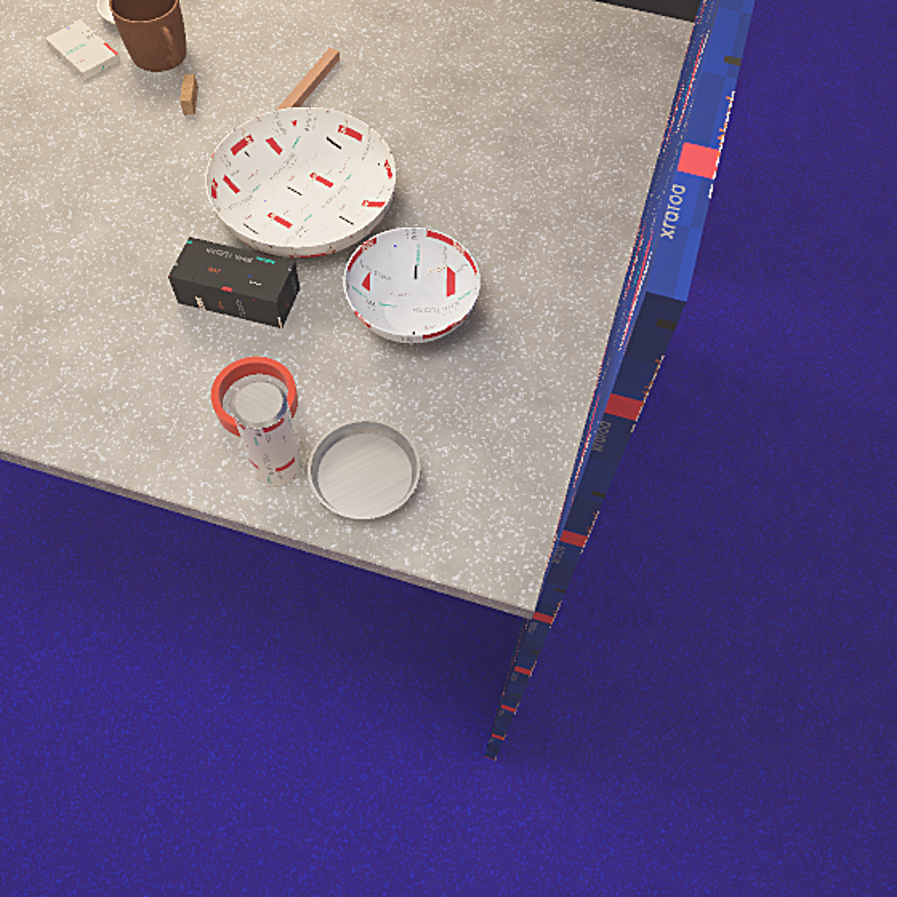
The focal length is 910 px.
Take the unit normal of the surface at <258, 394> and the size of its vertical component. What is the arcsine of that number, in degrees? About 90 deg.
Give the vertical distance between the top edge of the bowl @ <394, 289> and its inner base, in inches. About 2.2 inches.
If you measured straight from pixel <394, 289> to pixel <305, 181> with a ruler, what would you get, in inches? About 8.1 inches.
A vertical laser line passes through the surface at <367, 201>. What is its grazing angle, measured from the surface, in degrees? About 64 deg.
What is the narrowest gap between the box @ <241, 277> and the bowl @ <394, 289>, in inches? About 2.5 inches.
